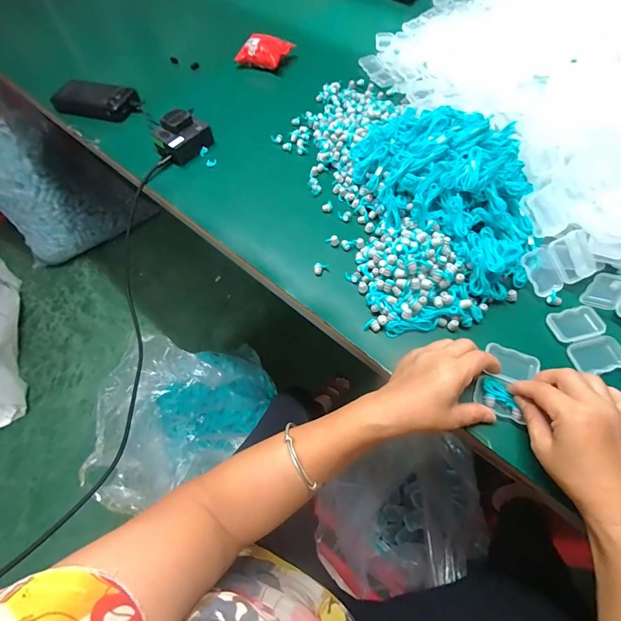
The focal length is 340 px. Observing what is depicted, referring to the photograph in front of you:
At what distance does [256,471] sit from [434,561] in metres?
0.435

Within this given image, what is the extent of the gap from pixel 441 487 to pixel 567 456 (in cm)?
57.1

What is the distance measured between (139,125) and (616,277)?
83.5cm

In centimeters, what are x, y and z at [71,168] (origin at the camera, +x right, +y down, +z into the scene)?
(-81.0, -48.2, 115.5)

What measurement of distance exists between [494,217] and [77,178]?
132.6cm

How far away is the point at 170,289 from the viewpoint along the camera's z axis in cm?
132.6

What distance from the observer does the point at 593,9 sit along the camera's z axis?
2.059ft

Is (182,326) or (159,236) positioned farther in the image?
(159,236)

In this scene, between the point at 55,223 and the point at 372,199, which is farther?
the point at 55,223

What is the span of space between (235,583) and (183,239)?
124.4cm

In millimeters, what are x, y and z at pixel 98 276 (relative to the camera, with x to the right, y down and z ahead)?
(-853, -136, 1374)

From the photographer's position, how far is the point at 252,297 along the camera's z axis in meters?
1.263

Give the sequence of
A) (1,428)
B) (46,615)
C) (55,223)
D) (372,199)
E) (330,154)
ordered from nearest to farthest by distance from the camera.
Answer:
(46,615) → (372,199) → (330,154) → (1,428) → (55,223)

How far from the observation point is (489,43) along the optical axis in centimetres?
64.1

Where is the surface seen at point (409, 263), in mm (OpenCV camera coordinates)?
(116, -55, 400)

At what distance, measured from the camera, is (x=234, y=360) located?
3.048ft

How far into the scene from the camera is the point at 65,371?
1.180 m

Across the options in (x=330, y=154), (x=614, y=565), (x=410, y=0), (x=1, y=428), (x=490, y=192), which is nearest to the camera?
(x=614, y=565)

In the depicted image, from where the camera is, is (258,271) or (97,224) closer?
(258,271)

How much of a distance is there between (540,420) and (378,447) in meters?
0.526

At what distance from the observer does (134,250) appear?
54.93 inches

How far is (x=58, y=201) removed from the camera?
1.184 meters

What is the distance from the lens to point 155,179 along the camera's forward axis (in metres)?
0.553
